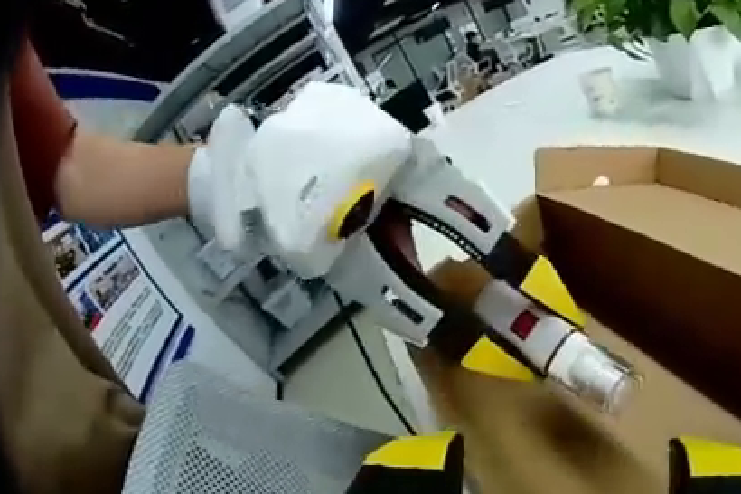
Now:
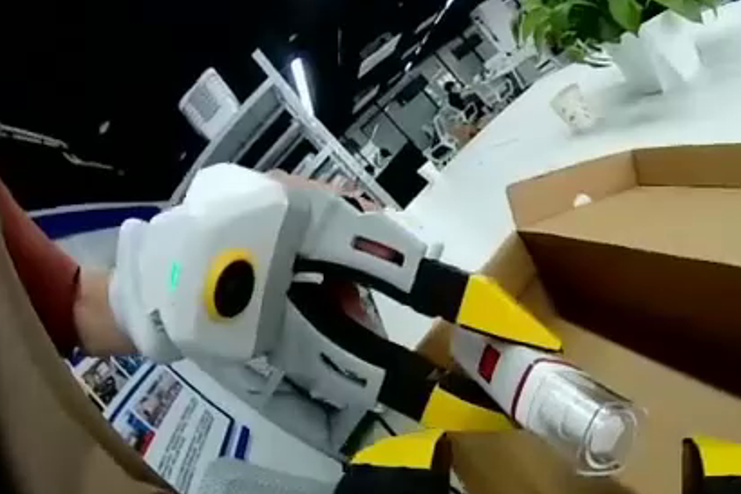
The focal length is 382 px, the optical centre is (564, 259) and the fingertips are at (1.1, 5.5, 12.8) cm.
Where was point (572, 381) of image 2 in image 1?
[601, 353]
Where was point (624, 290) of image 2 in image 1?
[632, 276]
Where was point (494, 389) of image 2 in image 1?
[527, 347]
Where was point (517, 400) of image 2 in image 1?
[551, 361]
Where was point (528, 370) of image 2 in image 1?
[565, 338]
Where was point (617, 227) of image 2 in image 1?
[636, 215]
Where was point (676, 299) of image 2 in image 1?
[686, 298]
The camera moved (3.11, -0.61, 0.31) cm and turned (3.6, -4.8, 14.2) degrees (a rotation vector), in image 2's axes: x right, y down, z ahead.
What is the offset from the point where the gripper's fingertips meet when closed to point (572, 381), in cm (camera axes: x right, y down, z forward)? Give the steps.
Same point in image 1: (601, 353)
Lens distortion: small
Corrected for the turn = (601, 353) rotated by (-3.6, 4.8, -14.2) degrees = (660, 364)
Disparity in x = 660 - 572 = 88 px
Pixels from centre = 660 - 564 = 96 px
Depth = (focal length * move right - pixels from centre * move ahead) / disparity = (382 * 3.11 - 96 * 0.31) / 88 = (1188.02 - 29.76) / 88 = 1158.26 / 88 = 13.2 cm
Right of the camera ~ 0.3 cm
Down from the camera ~ 4.4 cm
Offset = (right, down, depth) - fingertips = (0.3, 4.4, 13.2) - (1.1, 5.5, 12.8) = (-0.8, -1.1, 0.4) cm
Between the fingers? maybe
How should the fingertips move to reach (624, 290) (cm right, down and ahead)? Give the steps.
Same point in image 1: (632, 276)
Lens distortion: small
Corrected for the turn = (632, 276) rotated by (-3.6, 4.8, -14.2) degrees = (671, 279)
Disparity in x = 671 - 624 = 47 px
Pixels from centre = 671 - 564 = 107 px
Depth = (focal length * move right - pixels from centre * move ahead) / disparity = (382 * 3.11 - 107 * 0.31) / 47 = (1188.02 - 33.17) / 47 = 1154.85 / 47 = 24.6 cm
Right of the camera = (x - centre x) * depth / focal length = (624 - 564) * 24.6 / 382 = 3.9 cm
Down from the camera = (y - centre y) * depth / focal length = (290 - 259) * 24.6 / 382 = 2.0 cm
Offset = (right, down, depth) - fingertips = (3.9, 2.0, 24.6) - (1.1, 5.5, 12.8) = (2.8, -3.5, 11.8) cm
Between the fingers? no
